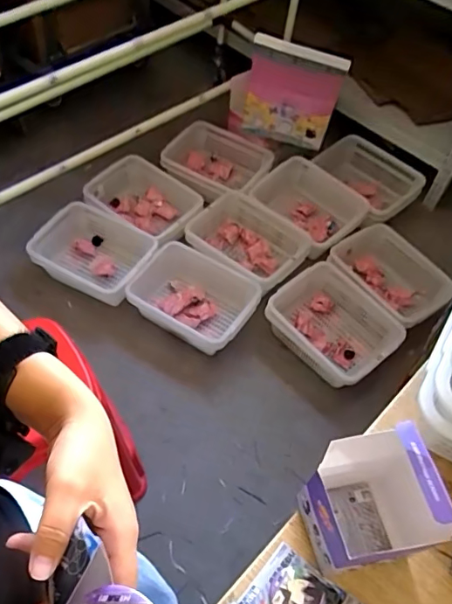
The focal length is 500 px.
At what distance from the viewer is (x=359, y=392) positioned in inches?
55.97

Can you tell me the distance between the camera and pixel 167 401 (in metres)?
1.38

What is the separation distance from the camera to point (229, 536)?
1.18 metres

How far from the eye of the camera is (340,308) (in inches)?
62.09

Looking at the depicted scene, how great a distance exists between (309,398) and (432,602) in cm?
94.8

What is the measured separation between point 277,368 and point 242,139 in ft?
3.05

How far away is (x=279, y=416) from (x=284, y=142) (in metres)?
1.01

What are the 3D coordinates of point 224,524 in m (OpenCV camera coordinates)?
(-0.002, 0.584, 1.197)

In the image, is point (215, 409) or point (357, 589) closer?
point (357, 589)

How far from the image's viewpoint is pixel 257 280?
1.56 meters

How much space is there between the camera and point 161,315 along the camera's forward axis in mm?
1446

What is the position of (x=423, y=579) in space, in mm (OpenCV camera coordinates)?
(211, 298, 492)

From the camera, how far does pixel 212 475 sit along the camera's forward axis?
126.6 cm

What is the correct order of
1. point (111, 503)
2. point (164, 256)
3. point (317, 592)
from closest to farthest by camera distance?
point (111, 503) < point (317, 592) < point (164, 256)

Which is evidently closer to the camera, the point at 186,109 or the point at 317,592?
the point at 317,592

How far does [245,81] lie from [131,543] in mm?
1804

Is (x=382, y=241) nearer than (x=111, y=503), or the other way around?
(x=111, y=503)

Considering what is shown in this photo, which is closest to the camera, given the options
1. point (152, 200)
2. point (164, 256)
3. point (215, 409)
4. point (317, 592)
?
point (317, 592)

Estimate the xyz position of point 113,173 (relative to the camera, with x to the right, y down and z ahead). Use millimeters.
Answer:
(-408, -423, 1867)

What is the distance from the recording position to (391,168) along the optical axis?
1998 mm

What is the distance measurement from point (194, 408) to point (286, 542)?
0.89 m

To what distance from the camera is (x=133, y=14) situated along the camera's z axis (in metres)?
2.18
